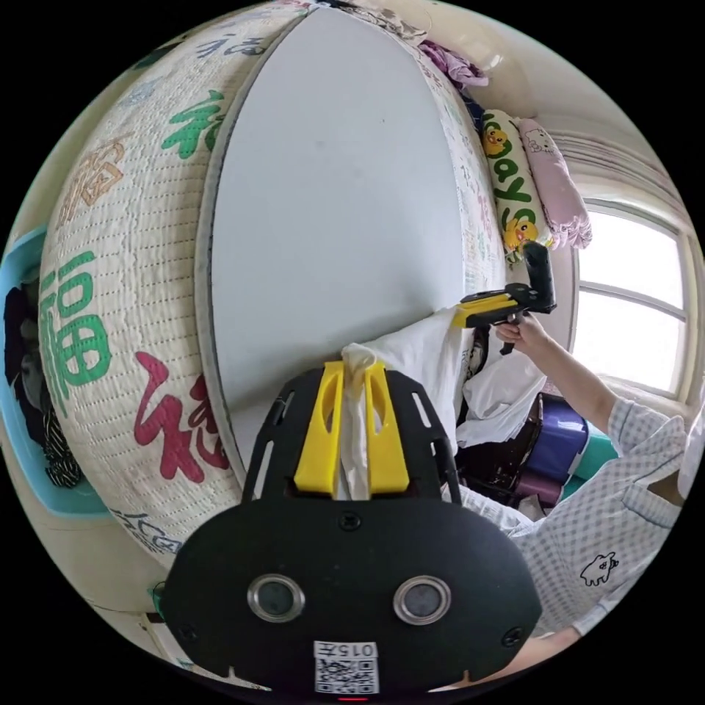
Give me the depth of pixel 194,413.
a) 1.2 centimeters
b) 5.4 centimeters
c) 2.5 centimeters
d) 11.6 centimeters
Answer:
d
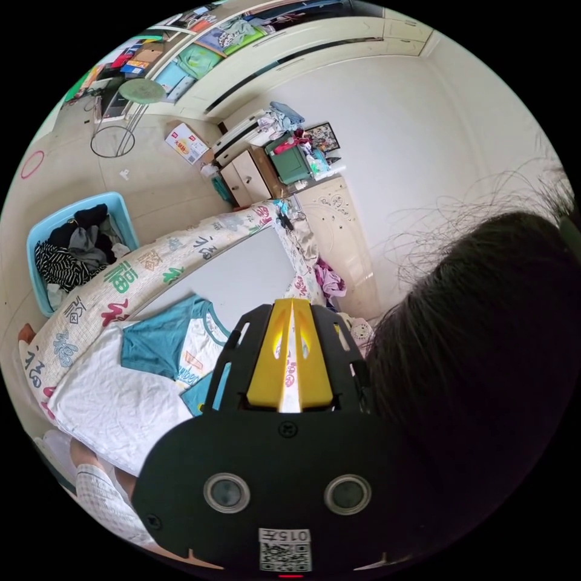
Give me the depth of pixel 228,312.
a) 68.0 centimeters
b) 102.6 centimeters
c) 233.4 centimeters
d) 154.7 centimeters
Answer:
a
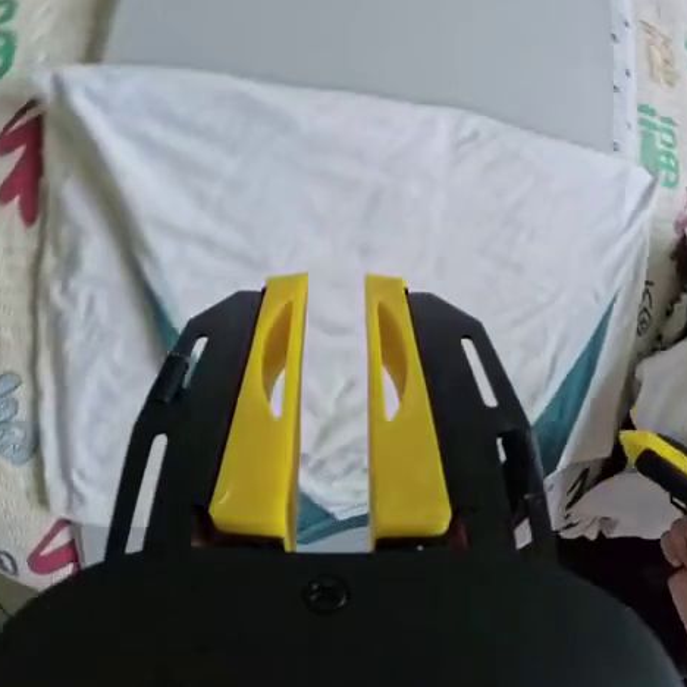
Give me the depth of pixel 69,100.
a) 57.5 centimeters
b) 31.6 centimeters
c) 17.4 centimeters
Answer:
c
